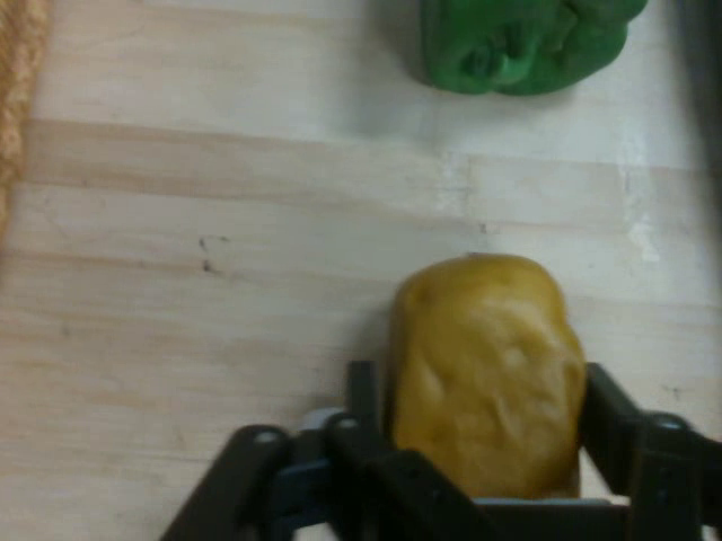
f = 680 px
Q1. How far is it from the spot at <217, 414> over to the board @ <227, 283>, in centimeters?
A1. 4.2 cm

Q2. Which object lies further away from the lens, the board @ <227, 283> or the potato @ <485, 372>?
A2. the board

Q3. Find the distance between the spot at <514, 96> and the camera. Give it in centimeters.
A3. 24.0 cm

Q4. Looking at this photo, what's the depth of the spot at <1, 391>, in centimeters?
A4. 21.7 cm

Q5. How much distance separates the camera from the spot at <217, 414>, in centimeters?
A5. 21.7 cm

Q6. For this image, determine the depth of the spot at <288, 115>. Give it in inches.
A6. 9.3 in

